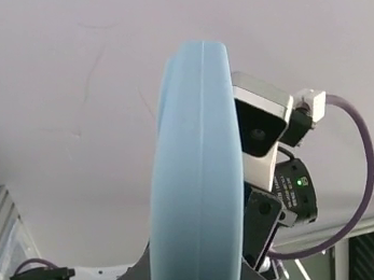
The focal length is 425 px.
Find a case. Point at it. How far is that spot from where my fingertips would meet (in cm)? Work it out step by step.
Where the fingertips would meet: at (193, 236), depth: about 14.9 cm
Case: at (195, 193), depth: about 6.6 cm
Ahead = object depth - fingertip depth = 6.6 - 14.9 = -8.3 cm
Right of the fingertips: about 0.1 cm
Down from the fingertips: about -1.6 cm
Total distance = sqrt(ahead^2 + right^2 + down^2) = sqrt((-8.3)^2 + 0.1^2 + (-1.6)^2) = 8.5 cm
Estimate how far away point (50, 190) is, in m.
0.835
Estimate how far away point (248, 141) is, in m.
0.262
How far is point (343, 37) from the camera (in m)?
0.752
